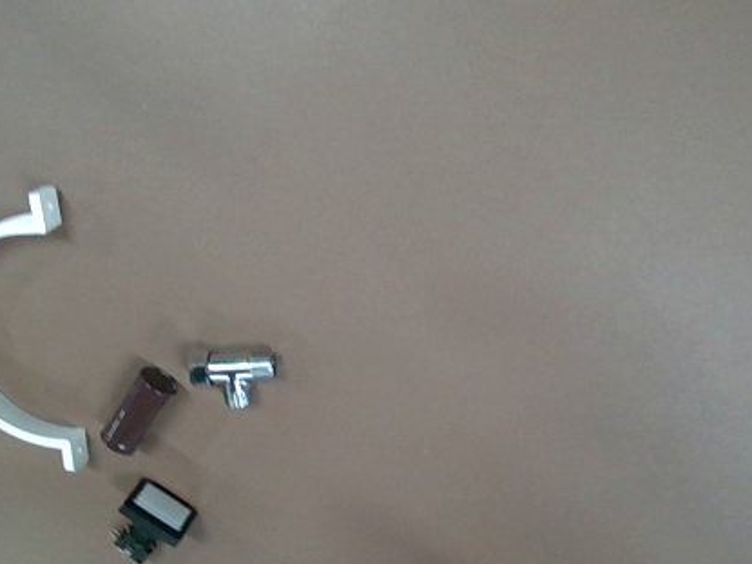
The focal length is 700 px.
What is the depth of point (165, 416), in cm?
51.6
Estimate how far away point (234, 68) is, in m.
0.432
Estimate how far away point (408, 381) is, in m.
0.497
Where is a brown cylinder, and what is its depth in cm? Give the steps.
Location: (136, 408)
Edges: (109, 449), (166, 371)
Apparent size = √((166 − 109)² + (449 − 371)²) = 97 px
Actual size ≈ 6.9 cm
Depth = focal length × actual size / apparent size = 700 × 6.9 / 97 = 49.8 cm
